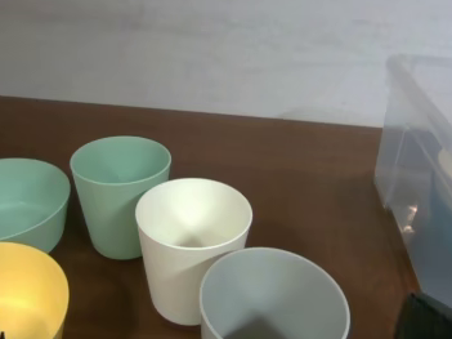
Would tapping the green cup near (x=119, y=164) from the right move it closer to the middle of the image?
No.
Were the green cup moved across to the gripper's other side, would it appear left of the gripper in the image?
No.
